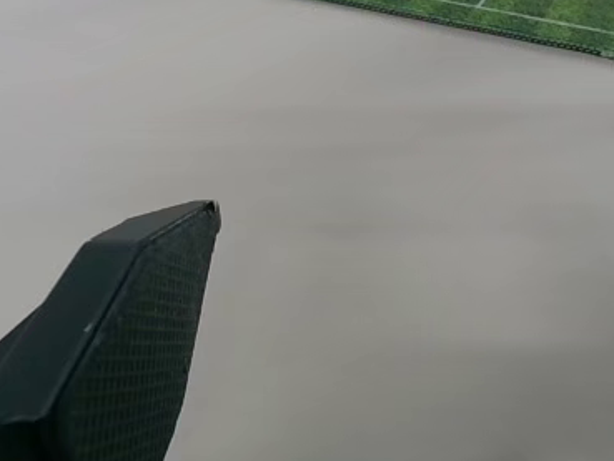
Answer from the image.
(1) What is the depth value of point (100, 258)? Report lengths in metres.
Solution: ~0.076 m
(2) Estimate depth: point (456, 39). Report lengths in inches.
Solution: ~8.7 in
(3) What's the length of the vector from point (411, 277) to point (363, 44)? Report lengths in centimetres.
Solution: ~11.4 cm
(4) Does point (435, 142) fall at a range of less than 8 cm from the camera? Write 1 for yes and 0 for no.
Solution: 0
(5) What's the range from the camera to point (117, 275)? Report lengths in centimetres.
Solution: ~7.3 cm
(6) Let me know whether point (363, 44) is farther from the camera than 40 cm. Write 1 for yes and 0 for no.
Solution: 0
